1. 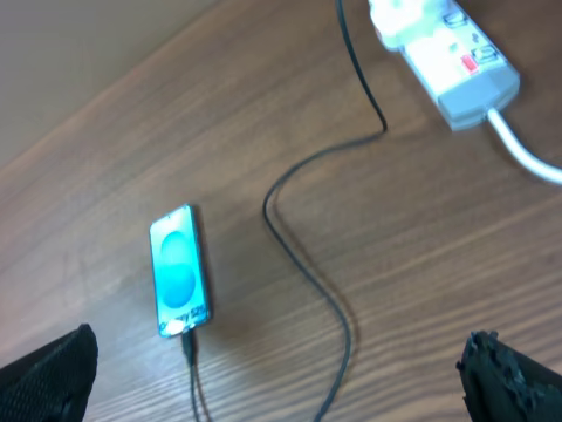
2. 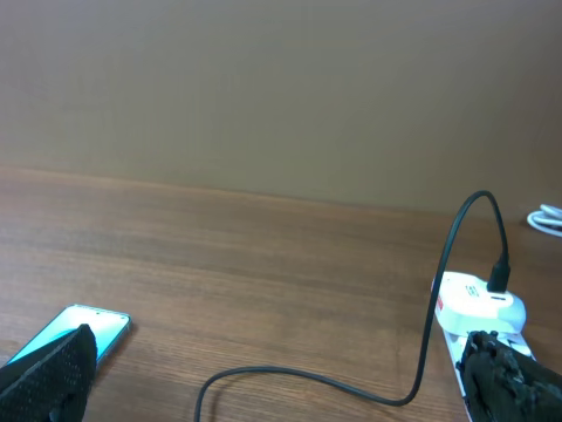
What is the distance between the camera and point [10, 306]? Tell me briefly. Estimated at 14.6 inches.
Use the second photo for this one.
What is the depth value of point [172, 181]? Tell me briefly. About 26.5 inches from the camera.
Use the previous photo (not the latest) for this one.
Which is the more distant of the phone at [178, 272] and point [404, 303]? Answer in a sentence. The farther one is the phone at [178, 272].
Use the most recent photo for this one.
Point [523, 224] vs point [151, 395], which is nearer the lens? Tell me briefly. Going with point [151, 395].
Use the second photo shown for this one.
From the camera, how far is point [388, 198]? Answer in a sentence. Its depth is about 24.9 inches.
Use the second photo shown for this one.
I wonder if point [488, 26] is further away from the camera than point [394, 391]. yep
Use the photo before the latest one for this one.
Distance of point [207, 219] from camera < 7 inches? nope
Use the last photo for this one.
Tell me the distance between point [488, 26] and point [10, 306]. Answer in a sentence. My estimate is 26.0 inches.
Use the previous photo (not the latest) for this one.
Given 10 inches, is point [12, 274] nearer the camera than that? nope
